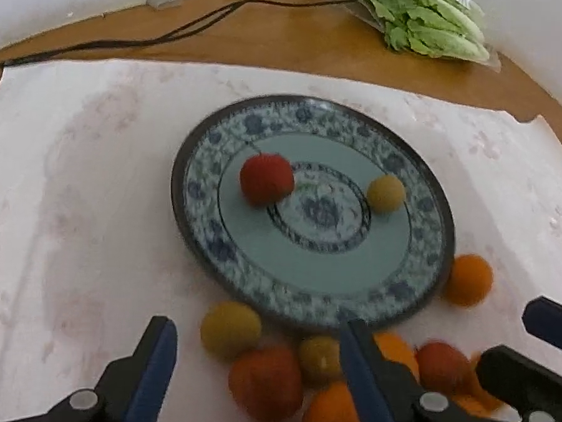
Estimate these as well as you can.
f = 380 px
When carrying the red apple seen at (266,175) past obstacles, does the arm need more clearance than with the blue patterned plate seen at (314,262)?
No
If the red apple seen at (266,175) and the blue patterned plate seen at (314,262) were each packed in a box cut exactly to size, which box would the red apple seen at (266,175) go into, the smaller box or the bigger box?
The smaller box
